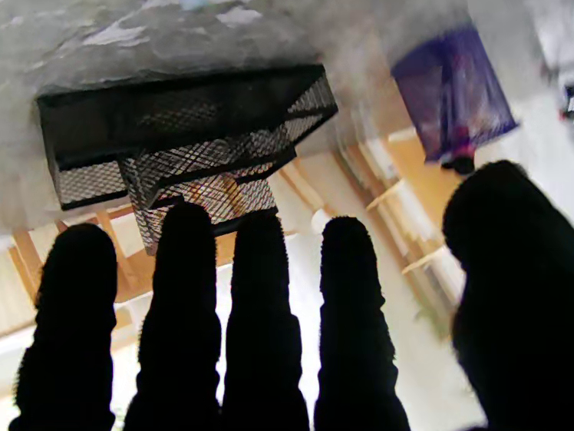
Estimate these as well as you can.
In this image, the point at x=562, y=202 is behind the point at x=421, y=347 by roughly 28 cm.
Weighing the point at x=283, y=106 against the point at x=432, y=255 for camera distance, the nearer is the point at x=283, y=106.
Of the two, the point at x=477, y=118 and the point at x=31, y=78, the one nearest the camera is the point at x=31, y=78.
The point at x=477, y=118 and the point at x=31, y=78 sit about 34 cm from each other.
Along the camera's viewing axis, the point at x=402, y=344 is 59 cm out.
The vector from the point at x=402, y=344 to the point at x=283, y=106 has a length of 40 cm.
